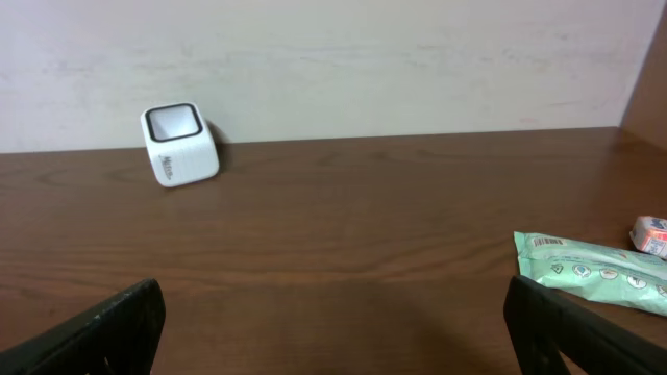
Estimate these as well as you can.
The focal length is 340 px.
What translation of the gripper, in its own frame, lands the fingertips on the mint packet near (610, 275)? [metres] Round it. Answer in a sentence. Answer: Shift 0.24 meters right, 0.12 meters down and 0.16 meters forward.
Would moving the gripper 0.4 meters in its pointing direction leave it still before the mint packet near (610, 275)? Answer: no
